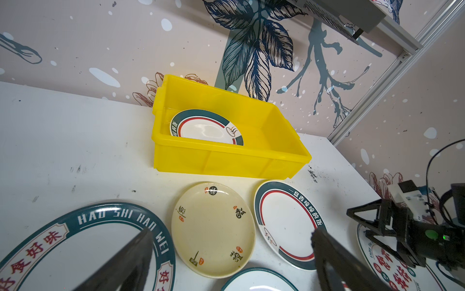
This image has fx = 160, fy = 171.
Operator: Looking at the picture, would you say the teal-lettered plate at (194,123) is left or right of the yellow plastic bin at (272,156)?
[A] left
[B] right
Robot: [A]
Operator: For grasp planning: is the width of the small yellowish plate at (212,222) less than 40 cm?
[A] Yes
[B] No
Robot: [A]
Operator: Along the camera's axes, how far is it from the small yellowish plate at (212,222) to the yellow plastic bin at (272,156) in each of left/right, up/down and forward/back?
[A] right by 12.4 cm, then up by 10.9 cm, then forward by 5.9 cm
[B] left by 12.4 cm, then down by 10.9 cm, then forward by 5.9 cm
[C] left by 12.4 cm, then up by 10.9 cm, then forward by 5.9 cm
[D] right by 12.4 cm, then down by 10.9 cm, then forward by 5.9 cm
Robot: [A]
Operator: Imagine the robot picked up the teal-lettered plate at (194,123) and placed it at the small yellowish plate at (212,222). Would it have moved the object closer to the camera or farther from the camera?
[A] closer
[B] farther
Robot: [A]
